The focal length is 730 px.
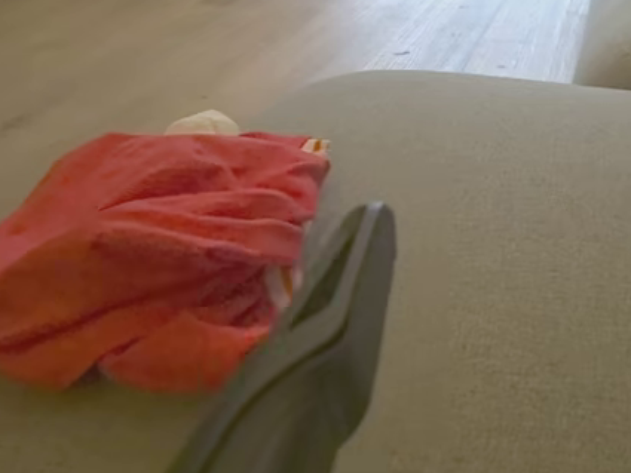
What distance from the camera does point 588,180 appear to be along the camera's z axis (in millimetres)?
384

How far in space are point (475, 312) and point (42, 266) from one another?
0.165 m

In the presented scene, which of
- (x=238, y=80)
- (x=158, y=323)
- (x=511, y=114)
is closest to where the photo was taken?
(x=158, y=323)

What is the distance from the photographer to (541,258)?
0.330 m

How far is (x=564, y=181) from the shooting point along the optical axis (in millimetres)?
384

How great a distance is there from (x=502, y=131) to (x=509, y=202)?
9.1 centimetres

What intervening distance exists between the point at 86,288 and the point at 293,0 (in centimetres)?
177.2

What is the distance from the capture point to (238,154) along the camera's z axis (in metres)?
0.375

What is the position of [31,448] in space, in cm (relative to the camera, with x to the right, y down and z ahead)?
(-9.6, 7.4, 30.0)

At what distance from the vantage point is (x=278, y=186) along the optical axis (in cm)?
35.7

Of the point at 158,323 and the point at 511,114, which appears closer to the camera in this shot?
the point at 158,323

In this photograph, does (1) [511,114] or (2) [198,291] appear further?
(1) [511,114]

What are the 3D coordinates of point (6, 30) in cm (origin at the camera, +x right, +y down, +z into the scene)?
(-65.7, -45.9, 178.4)

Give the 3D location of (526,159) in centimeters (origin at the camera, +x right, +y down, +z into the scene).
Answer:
(12.1, -4.5, 41.3)

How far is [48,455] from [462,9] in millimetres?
1791

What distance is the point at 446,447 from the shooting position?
26.2cm

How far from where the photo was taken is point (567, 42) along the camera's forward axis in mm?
1655

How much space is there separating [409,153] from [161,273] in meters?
0.192

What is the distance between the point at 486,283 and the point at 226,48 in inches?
56.70

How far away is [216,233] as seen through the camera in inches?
11.31

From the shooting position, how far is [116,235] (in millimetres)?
284

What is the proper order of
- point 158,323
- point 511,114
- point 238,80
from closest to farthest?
point 158,323 → point 511,114 → point 238,80
